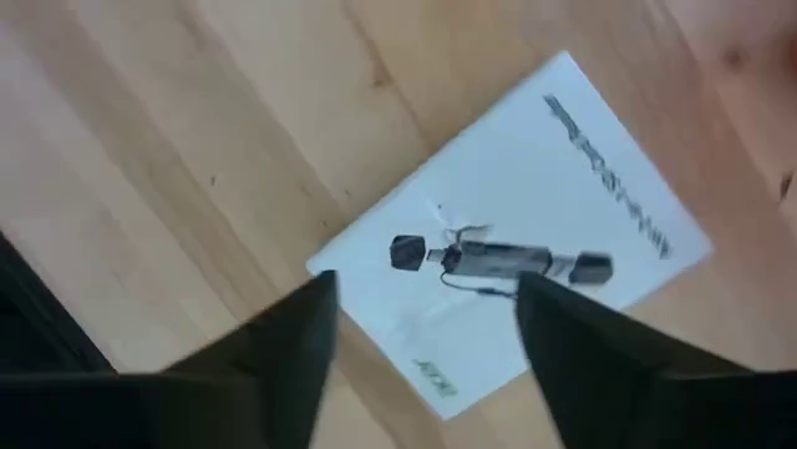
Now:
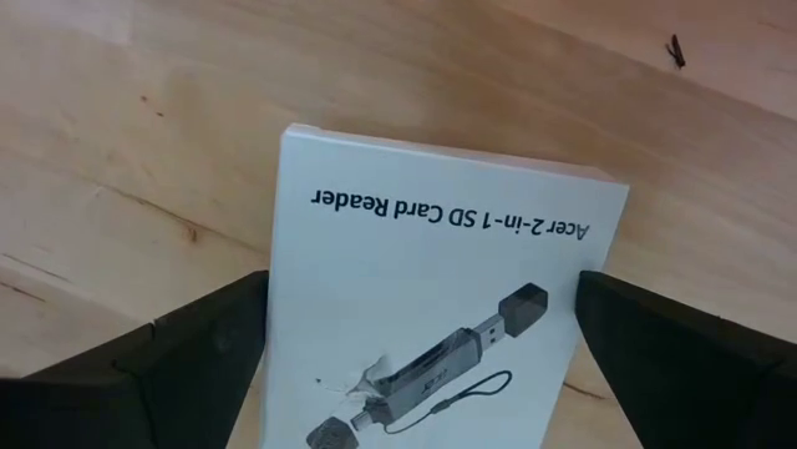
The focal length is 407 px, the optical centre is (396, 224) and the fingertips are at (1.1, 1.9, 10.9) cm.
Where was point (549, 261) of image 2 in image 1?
[633, 256]
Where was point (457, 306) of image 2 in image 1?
[560, 234]
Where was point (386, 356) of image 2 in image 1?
[491, 227]
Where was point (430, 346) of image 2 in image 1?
[521, 243]
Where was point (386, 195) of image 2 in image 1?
[583, 129]
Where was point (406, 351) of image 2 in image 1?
[506, 234]
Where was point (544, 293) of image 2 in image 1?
[608, 274]
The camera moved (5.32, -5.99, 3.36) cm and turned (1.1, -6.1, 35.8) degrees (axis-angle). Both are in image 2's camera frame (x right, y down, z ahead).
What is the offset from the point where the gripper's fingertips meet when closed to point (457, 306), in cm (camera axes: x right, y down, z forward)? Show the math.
Same point in image 1: (560, 234)
Lens distortion: small
With the camera's turn undone = (560, 234) rotated by (-1.1, 6.1, -35.8) degrees = (585, 126)
Shift in y = 126 - 306 = -180 px
Pixels from centre = 126 - 224 = -98 px
Depth = (focal length * move down - pixels from centre * move ahead) / shift = (407 * (-5.99) - (-98) * 3.36) / (-180) = (-2437.93 - (-329.28)) / (-180) = -2108.65 / (-180) = 11.7 cm
Right of the camera = (x - centre x) * depth / focal length = (457 - 396) * 11.7 / 407 = 1.8 cm
Down from the camera = (y - centre y) * depth / focal length = (306 - 224) * 11.7 / 407 = 2.4 cm
Offset = (right, down, depth) - fingertips = (1.8, 2.4, 11.7) - (1.1, 1.9, 10.9) = (0.7, 0.5, 0.8) cm
Would the fingertips close on that exact spot? maybe
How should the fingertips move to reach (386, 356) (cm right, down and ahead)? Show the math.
Same point in image 1: (491, 227)
Lens distortion: small
With the camera's turn undone = (491, 227) rotated by (-1.1, 6.1, -35.8) degrees = (521, 163)
Shift in y = 163 - 356 = -193 px
Pixels from centre = 163 - 224 = -61 px
Depth = (focal length * move down - pixels from centre * move ahead) / shift = (407 * (-5.99) - (-61) * 3.36) / (-193) = (-2437.93 - (-204.96)) / (-193) = -2232.97 / (-193) = 11.6 cm
Right of the camera = (x - centre x) * depth / focal length = (386 - 396) * 11.6 / 407 = -0.3 cm
Down from the camera = (y - centre y) * depth / focal length = (356 - 224) * 11.6 / 407 = 3.8 cm
Offset = (right, down, depth) - fingertips = (-0.3, 3.8, 11.6) - (1.1, 1.9, 10.9) = (-1.4, 1.9, 0.7) cm
Would the fingertips close on that exact spot? no
